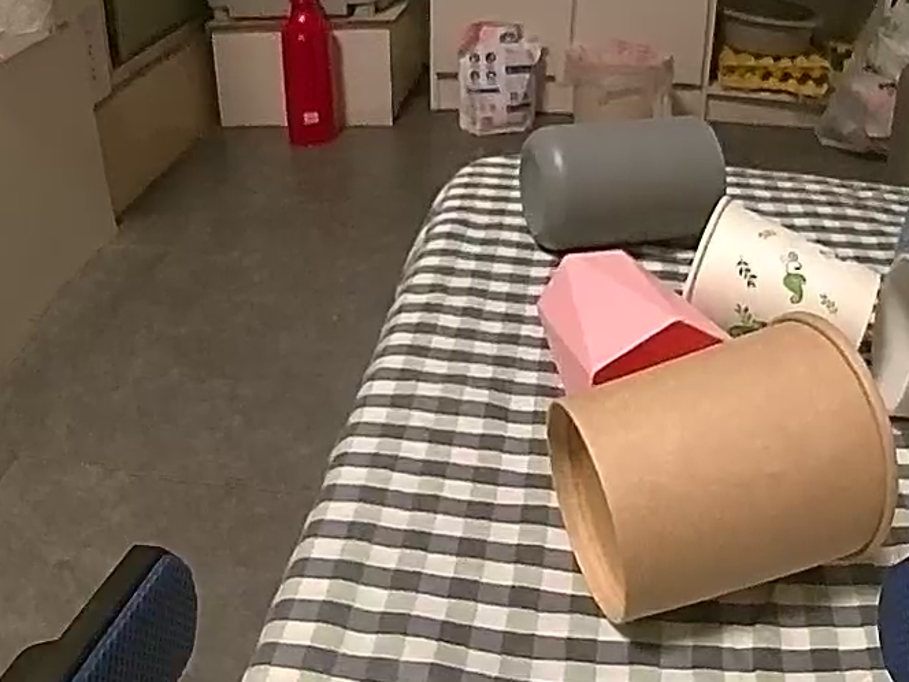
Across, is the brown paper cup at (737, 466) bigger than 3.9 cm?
Yes.
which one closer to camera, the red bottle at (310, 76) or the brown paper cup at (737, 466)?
brown paper cup
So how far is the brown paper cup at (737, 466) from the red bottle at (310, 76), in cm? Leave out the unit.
184.7
